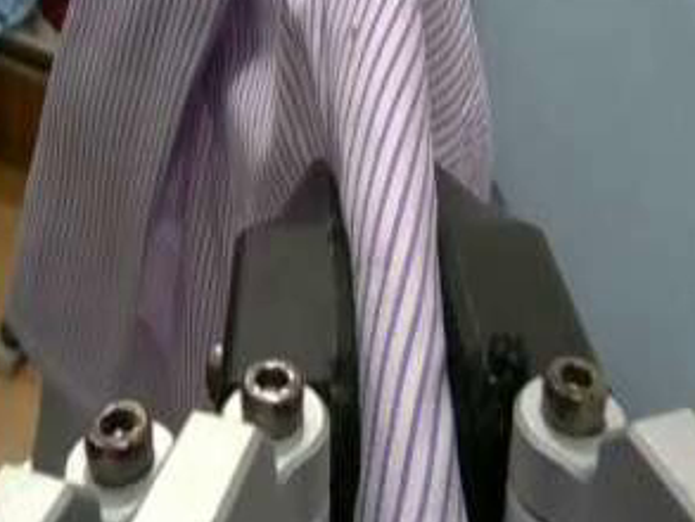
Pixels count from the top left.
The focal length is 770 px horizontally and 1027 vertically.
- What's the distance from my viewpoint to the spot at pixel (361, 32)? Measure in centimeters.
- It's 13.6 centimeters away.
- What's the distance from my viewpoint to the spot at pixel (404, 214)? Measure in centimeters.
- It's 12.0 centimeters away.
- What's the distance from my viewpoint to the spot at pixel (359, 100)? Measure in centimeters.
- It's 13.1 centimeters away.
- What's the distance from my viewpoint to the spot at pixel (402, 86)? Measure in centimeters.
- It's 13.2 centimeters away.
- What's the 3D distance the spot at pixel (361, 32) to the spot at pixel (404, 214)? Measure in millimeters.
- Straight line: 30 millimeters.
